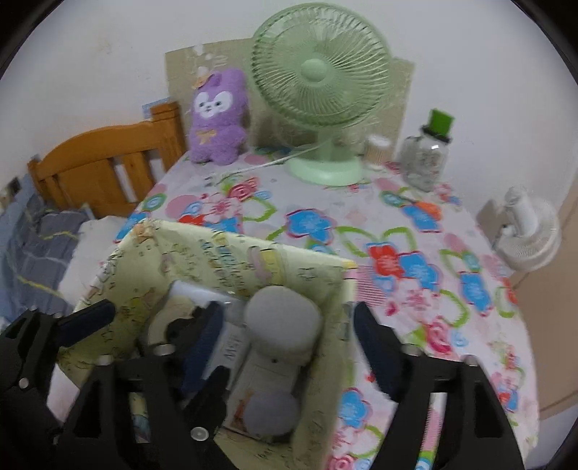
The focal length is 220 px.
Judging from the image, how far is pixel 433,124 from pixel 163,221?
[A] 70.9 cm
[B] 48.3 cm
[B] 48.3 cm
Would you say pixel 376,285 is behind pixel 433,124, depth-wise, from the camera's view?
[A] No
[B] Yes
[A] No
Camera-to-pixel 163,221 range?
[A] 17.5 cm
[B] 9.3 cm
[A] 17.5 cm
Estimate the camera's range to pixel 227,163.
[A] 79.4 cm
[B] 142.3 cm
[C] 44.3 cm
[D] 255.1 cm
[C] 44.3 cm
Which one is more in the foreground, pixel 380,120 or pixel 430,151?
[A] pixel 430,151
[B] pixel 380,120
[A] pixel 430,151
